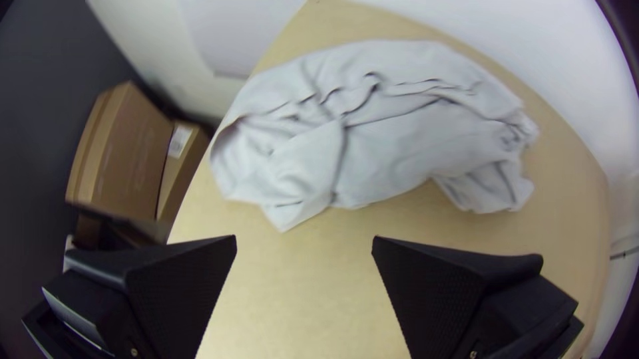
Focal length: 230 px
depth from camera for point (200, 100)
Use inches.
~40.3 inches
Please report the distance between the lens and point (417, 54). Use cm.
~27.3 centimeters
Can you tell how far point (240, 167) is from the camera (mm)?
~249 millimeters
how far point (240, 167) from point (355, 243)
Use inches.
~5.8 inches
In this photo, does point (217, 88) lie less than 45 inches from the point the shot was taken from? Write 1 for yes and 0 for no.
1
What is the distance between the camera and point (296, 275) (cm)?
~22.0 centimeters
